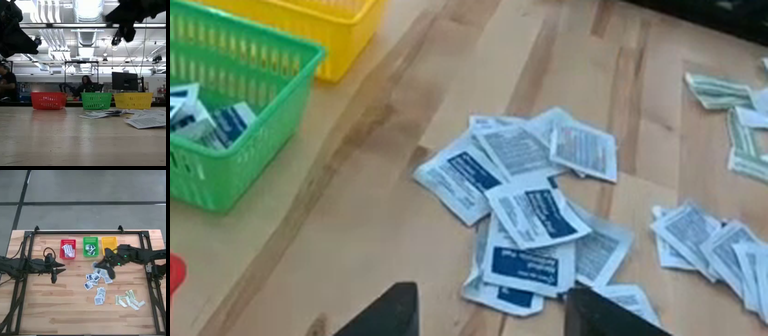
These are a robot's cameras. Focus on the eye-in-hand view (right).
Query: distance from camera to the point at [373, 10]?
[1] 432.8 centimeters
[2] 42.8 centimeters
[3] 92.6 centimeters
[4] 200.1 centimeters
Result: [2]
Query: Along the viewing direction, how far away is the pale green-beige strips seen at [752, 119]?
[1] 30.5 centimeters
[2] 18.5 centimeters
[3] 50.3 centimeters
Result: [3]
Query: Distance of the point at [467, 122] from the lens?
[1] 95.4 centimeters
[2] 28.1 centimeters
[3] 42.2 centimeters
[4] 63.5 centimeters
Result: [3]
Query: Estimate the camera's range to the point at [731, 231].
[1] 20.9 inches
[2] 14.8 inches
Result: [2]
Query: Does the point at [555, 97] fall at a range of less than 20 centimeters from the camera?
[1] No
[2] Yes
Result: [1]
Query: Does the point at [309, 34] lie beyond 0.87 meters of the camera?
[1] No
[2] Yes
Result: [1]
